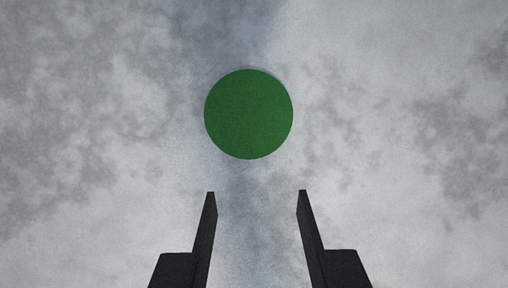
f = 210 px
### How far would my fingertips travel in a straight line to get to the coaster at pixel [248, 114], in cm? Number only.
12

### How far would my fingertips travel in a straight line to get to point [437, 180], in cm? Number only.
23

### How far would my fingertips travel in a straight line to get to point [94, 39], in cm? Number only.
25

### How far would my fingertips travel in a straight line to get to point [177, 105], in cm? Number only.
16

